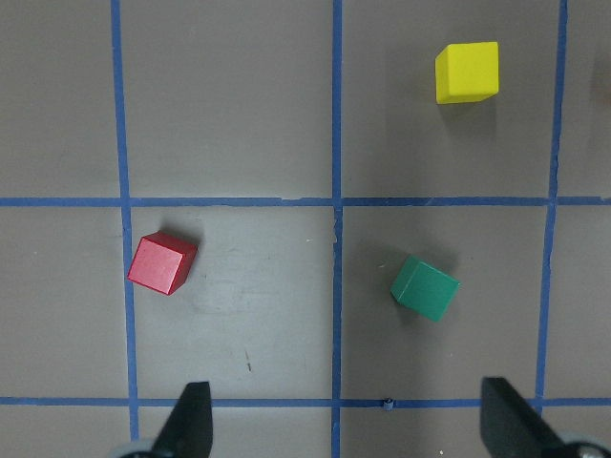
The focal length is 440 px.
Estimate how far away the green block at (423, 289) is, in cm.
46.3
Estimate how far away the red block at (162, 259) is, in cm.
48.7
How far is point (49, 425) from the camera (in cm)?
53.1
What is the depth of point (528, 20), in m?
0.477
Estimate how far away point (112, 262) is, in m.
0.509
